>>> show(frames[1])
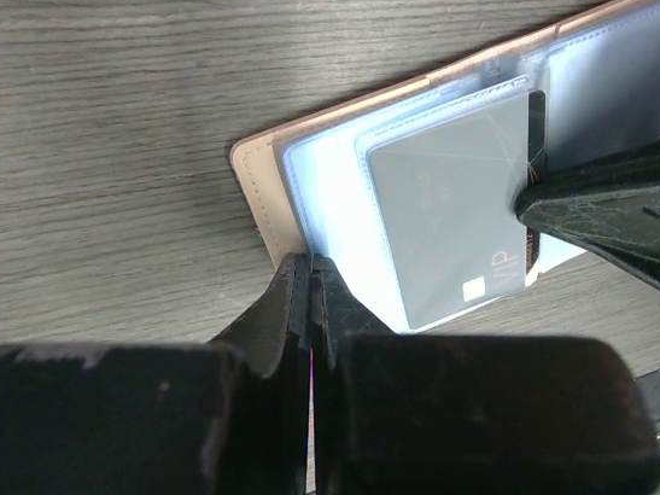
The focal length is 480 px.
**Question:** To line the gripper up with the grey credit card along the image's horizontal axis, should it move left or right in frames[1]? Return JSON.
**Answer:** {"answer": "right"}

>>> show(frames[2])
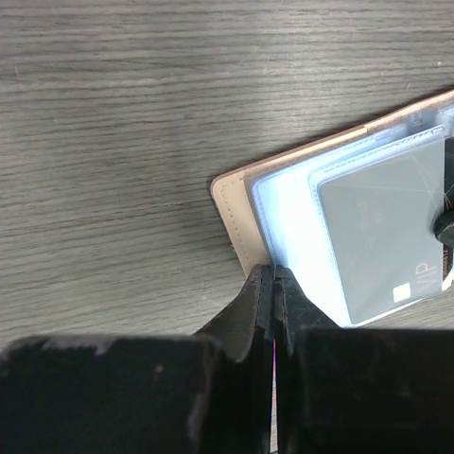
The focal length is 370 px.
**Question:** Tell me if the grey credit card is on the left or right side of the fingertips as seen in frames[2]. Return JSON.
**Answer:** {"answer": "right"}

